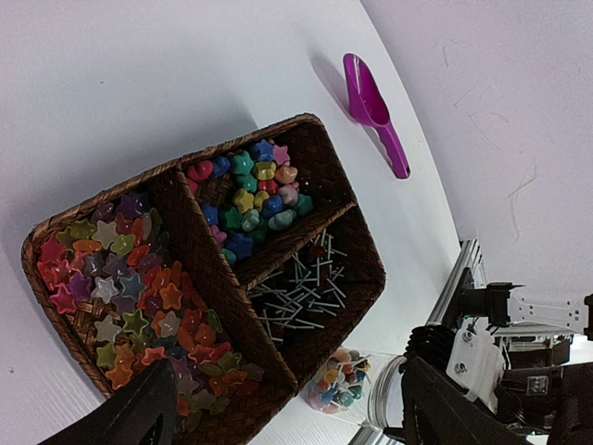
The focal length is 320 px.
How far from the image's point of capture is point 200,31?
0.998ft

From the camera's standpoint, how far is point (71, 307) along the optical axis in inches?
7.31

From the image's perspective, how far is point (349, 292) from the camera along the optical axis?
0.328m

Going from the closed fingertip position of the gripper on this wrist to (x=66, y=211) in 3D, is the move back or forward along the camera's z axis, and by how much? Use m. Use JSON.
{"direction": "forward", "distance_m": 0.046}

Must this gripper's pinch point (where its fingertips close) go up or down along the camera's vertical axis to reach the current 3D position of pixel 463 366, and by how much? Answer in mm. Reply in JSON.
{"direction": "down", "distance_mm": 52}

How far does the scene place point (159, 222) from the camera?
0.235m

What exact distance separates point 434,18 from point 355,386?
68.7 centimetres

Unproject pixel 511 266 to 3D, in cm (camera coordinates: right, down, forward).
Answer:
(57.7, 12.7, 66.7)

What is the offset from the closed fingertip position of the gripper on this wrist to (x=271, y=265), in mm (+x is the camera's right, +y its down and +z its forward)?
(-12, -18, 131)

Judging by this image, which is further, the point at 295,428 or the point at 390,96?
the point at 390,96

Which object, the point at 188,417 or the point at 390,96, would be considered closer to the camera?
the point at 188,417

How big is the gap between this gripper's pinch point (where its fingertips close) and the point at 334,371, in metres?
0.253

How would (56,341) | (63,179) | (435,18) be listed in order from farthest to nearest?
1. (435,18)
2. (63,179)
3. (56,341)

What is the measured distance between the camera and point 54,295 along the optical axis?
0.177 meters

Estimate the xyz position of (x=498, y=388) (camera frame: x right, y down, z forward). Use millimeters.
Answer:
(168, 137, 188)

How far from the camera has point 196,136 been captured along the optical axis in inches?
11.27

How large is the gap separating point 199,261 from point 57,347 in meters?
0.132

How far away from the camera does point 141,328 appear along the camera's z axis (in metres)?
0.216

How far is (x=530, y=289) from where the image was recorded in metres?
0.650

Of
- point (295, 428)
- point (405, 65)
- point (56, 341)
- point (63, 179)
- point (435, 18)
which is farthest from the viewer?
point (405, 65)

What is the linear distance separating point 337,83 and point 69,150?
0.384 metres

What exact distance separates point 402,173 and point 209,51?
35.9 cm

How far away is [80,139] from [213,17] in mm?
219

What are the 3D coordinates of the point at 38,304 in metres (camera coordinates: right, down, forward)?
(-0.182, 0.064, 0.175)

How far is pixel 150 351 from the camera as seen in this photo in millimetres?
210

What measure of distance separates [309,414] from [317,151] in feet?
0.963

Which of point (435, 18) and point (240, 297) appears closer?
point (240, 297)
